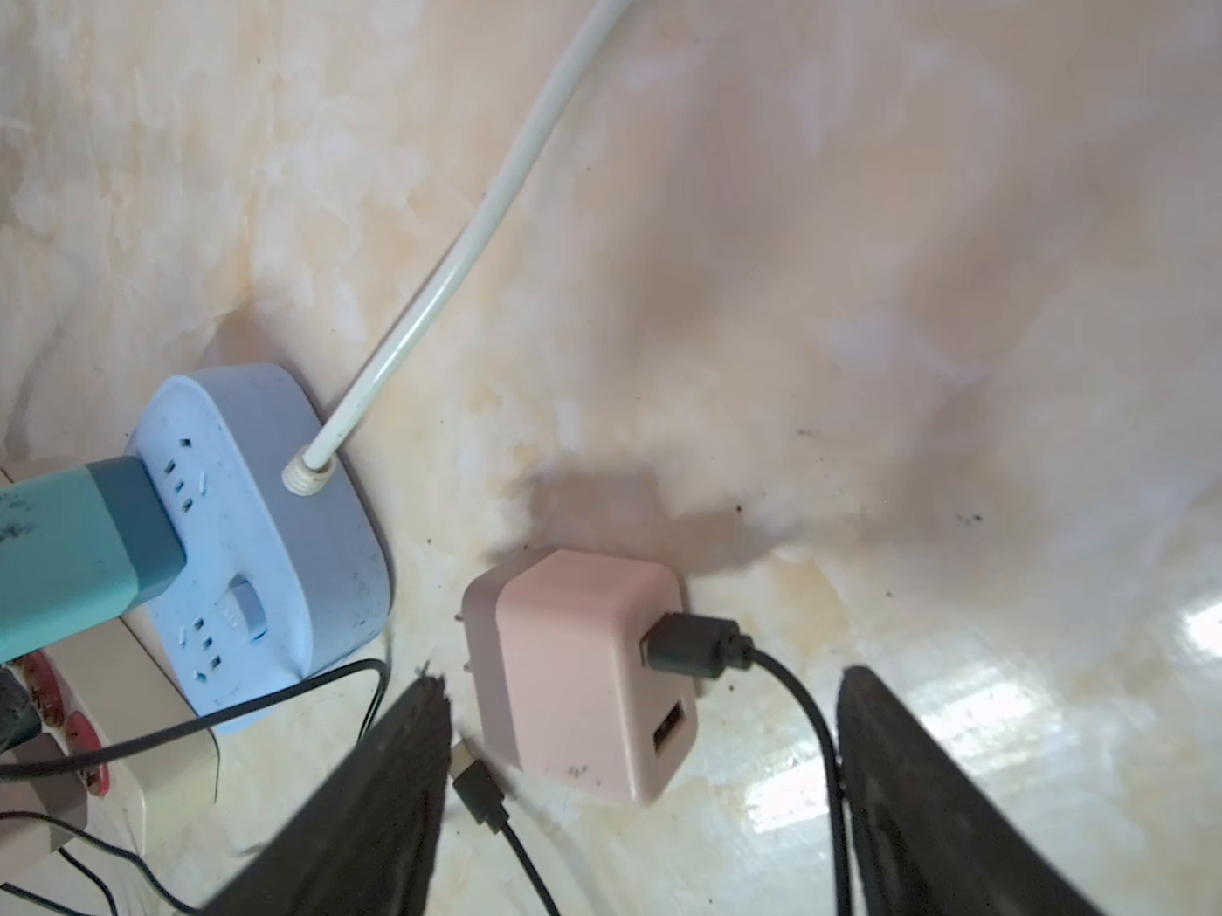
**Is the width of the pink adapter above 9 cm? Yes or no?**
no

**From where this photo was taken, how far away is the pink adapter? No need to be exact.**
12 cm

